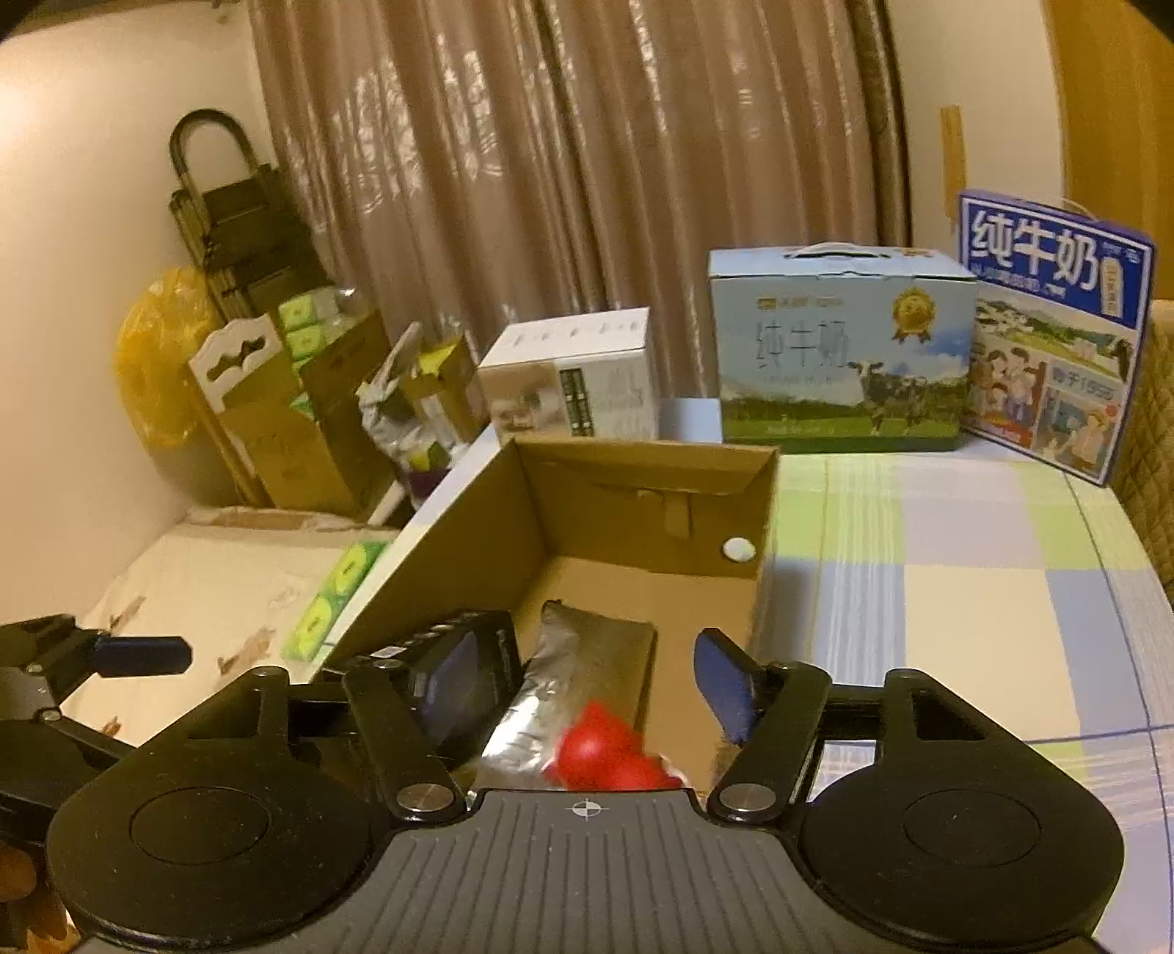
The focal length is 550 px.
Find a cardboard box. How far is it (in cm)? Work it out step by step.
Location: (577, 376)
Edges: (484, 391), (653, 373)
Size in pixels = √((653 − 484)² + (391 − 373)²) = 170 px
True size ≈ 18.2 cm
Distance from the camera = focal length × true size / size in pixels = 550 × 18.2 / 170 = 58.9 cm
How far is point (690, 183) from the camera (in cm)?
121.0
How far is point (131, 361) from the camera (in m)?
1.022
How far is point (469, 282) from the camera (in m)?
1.566
